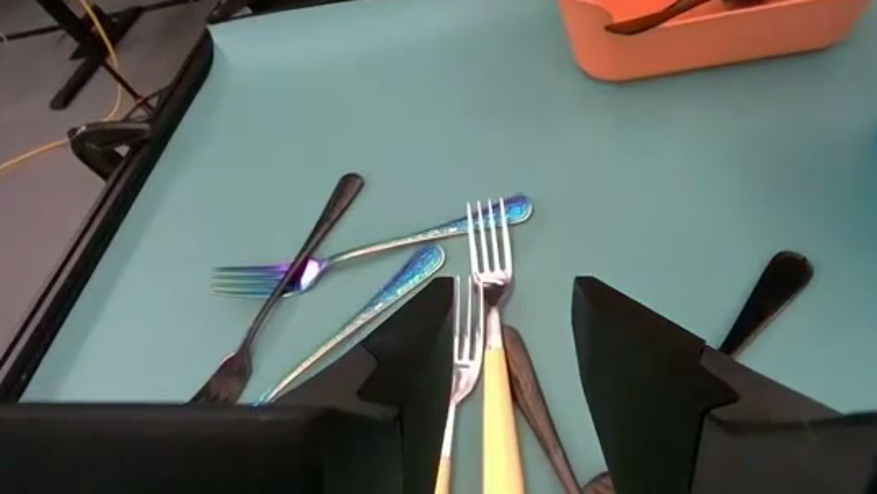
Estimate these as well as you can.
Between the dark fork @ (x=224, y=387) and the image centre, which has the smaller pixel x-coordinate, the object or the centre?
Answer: the object
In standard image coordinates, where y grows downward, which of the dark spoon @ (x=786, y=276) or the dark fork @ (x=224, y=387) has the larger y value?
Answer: the dark fork
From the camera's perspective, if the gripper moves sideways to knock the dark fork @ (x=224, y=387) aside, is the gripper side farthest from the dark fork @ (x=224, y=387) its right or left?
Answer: right
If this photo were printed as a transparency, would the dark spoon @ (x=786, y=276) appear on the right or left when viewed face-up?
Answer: right
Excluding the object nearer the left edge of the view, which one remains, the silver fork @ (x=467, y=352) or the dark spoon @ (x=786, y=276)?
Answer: the dark spoon
